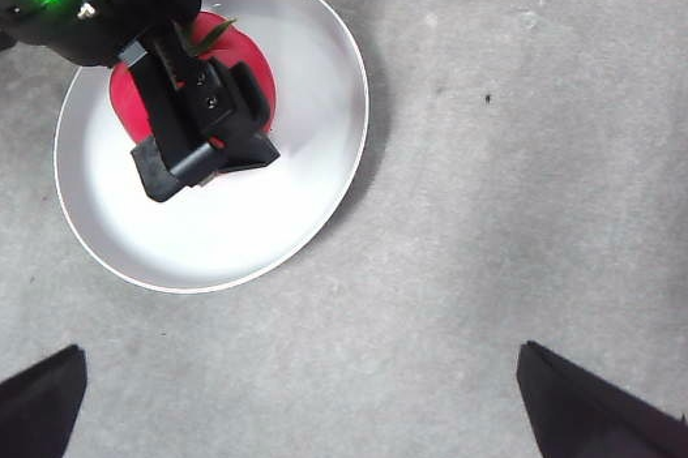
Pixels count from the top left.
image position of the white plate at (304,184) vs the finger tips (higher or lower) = Higher.
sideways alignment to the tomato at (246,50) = Left 2.6 centimetres.
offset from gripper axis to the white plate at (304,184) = Right 0.1 centimetres, then down 2.2 centimetres.
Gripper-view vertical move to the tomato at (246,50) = Up.
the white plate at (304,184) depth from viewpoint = 31.1 centimetres.
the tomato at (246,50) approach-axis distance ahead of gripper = 17.3 centimetres.
